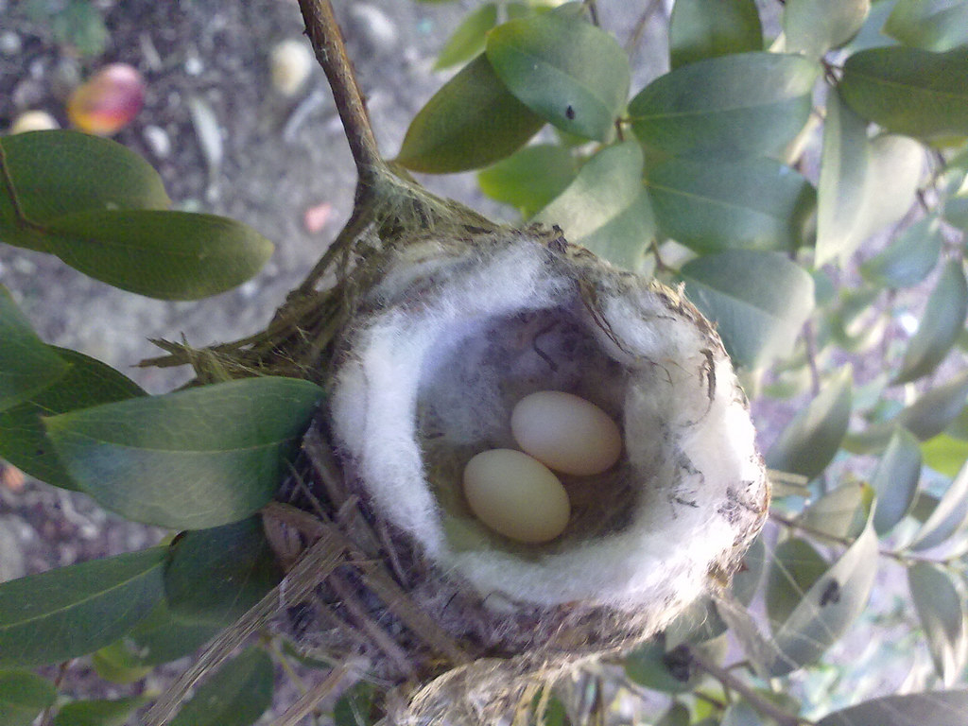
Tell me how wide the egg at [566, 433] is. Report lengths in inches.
0.4 inches.

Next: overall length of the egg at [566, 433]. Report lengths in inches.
0.6 inches.

